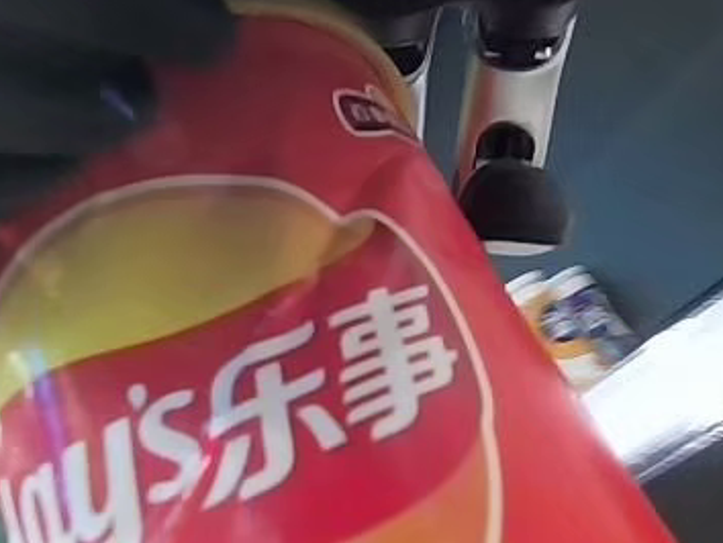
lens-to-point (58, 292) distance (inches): 2.6
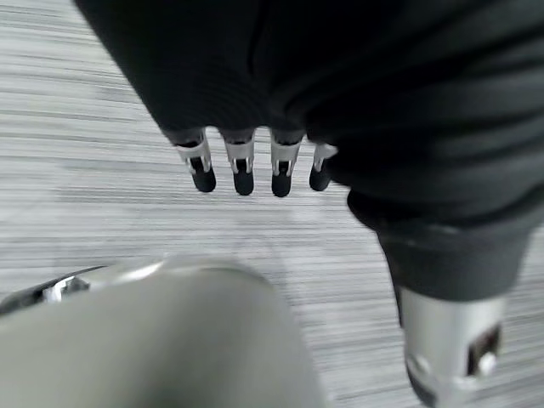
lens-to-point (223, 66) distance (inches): 2.2
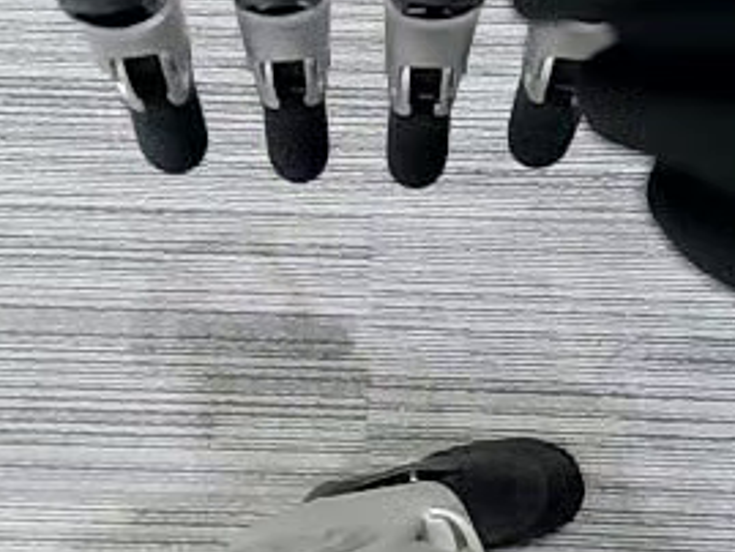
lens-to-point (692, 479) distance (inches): 21.8
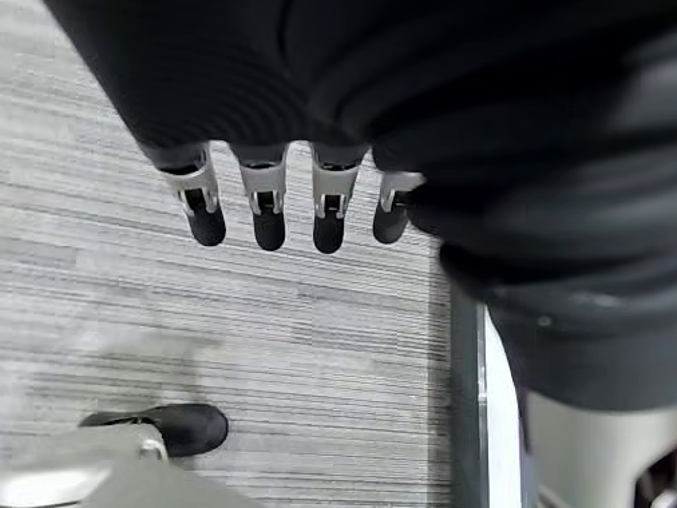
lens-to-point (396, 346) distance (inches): 26.6
